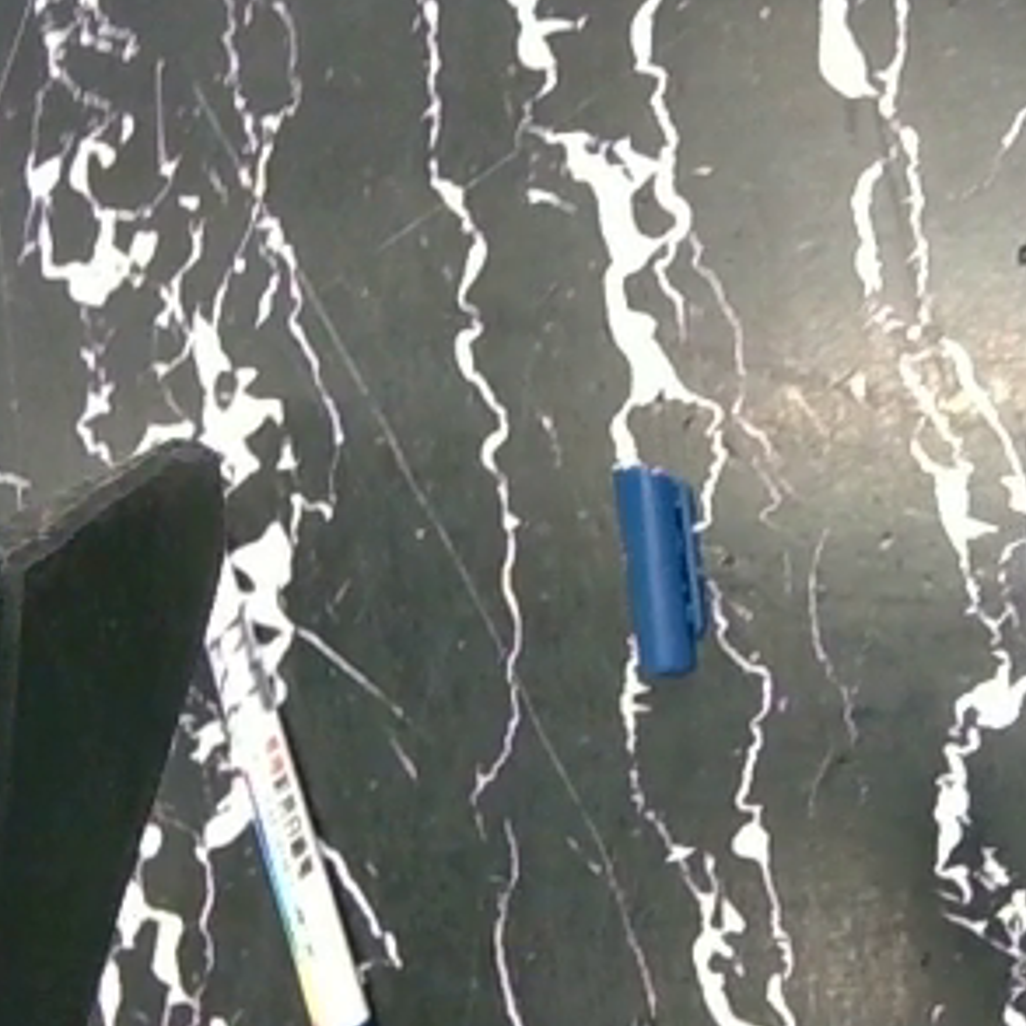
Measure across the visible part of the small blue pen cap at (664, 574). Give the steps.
Physical span ≈ 4.1 cm
Edges: (651, 470), (677, 675)
Span in pixels = √((677 - 651)² + (675 - 470)²) = 207 px
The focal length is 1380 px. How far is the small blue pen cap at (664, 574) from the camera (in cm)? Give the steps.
Distance = focal length × physical span / span in pixels = 1380 × 4.1 / 207 = 27.3 cm
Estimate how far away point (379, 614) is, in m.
0.297
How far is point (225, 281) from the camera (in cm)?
31.8
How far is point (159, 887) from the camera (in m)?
0.297
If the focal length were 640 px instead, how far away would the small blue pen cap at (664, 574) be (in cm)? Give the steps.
Distance = focal length × physical span / span in pixels = 640 × 4.1 / 207 = 12.7 cm
